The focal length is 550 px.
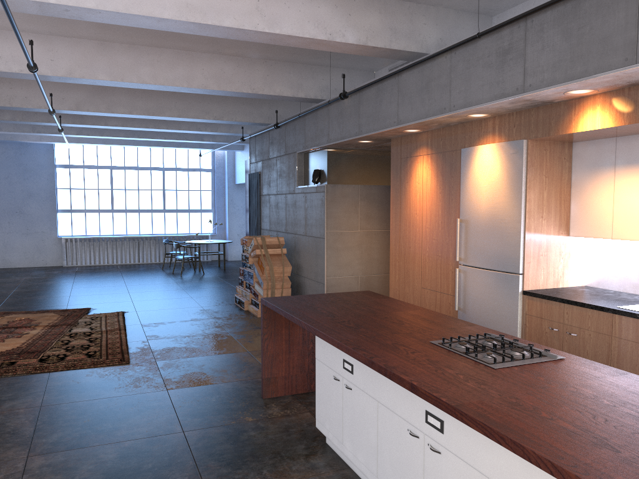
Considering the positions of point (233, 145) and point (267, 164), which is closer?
point (267, 164)

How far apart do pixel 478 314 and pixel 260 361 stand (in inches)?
101

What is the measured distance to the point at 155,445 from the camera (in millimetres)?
4219

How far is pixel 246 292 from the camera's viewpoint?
9.64 metres

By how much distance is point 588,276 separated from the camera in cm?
544

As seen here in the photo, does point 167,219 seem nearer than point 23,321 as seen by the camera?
No

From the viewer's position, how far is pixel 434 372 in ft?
9.55

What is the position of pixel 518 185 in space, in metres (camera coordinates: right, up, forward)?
(1.62, 0.61, 5.12)

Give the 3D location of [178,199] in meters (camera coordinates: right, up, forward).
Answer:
(-5.30, 1.68, 17.74)

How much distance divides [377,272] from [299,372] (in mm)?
3554

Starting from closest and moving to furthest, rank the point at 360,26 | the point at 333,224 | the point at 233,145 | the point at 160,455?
1. the point at 160,455
2. the point at 360,26
3. the point at 333,224
4. the point at 233,145

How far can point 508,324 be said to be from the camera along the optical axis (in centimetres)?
529

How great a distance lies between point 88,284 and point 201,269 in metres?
3.42

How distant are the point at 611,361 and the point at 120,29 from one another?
6.48 m

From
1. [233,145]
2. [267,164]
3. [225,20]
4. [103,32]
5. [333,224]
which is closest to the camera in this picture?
[225,20]

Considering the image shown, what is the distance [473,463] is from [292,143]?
7.70 meters

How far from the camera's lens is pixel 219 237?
1828 cm

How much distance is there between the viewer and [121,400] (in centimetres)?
520

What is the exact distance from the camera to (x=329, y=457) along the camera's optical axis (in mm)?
4029

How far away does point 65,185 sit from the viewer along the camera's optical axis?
16.4 m

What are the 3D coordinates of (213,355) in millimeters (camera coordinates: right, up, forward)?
(-1580, -1268, 6758)

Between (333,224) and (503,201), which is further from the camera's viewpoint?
(333,224)

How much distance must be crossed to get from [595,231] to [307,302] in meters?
2.70
